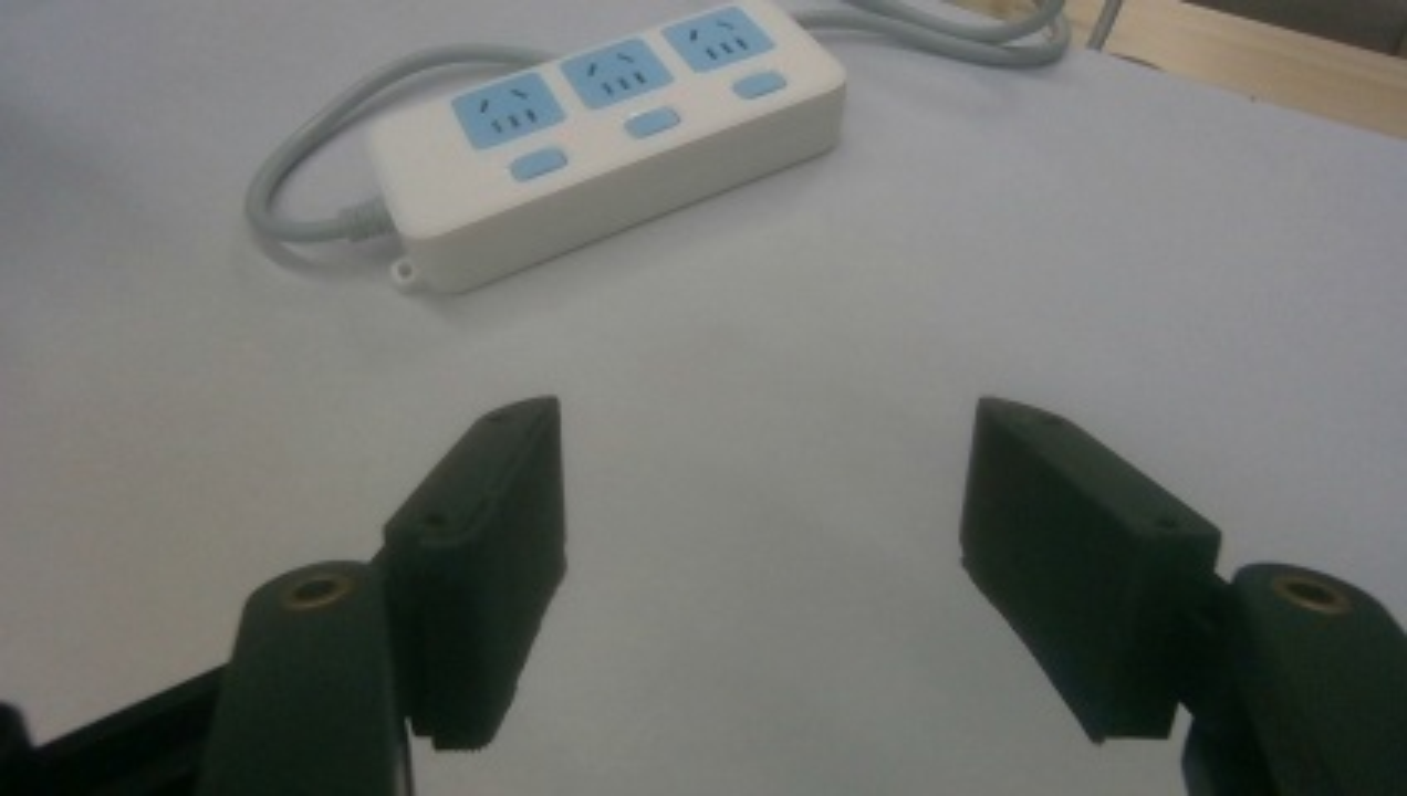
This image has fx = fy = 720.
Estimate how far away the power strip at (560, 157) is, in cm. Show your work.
True size ≈ 16.7 cm
Edge pixels: (385, 214), (840, 68)
Apparent size = √((840 - 385)² + (214 - 68)²) = 478 px
Depth = focal length × true size / apparent size = 720 × 16.7 / 478 = 25.2 cm
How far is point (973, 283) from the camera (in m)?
0.243
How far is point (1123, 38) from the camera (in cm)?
34.9
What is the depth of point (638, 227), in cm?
26.4
